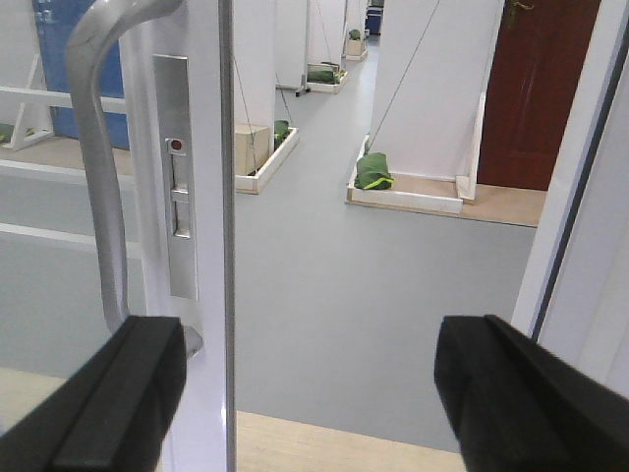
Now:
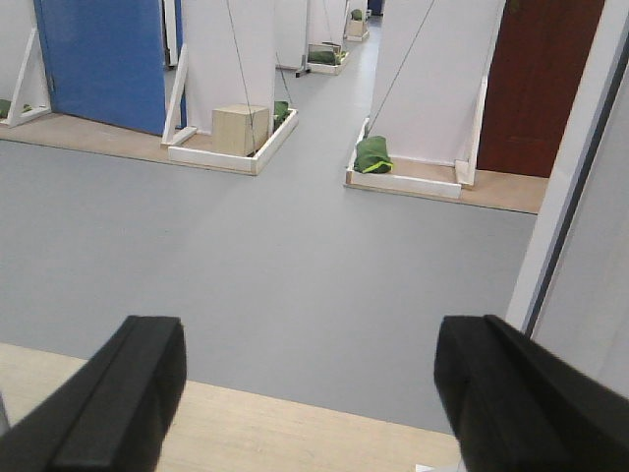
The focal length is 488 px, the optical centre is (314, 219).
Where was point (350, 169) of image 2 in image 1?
[351, 186]
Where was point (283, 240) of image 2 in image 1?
[285, 258]
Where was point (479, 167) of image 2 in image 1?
[479, 182]
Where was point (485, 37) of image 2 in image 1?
[481, 54]
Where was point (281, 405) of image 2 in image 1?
[285, 426]
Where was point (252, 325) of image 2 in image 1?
[255, 345]
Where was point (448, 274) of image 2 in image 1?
[452, 290]
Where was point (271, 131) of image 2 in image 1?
[272, 150]
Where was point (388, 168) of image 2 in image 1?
[389, 184]
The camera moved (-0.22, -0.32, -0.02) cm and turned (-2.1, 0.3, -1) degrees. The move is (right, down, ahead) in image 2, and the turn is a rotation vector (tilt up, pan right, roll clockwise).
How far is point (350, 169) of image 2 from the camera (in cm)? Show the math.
In image 1: (351, 186)
Lens distortion: small
With the camera's turn undone = (351, 186) rotated by (2.1, -0.3, 1) degrees = (349, 169)
Parallax in x = 349 − 350 = -1 px, too small to triangulate
Depth by eye ≈ 281.1 cm
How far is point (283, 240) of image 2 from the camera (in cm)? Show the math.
In image 1: (285, 258)
Lens distortion: small
With the camera's turn undone = (285, 258) rotated by (2.1, -0.3, 1) degrees = (282, 240)
Parallax in x = 282 − 283 = -1 px, too small to triangulate
Depth by eye ≈ 219.4 cm
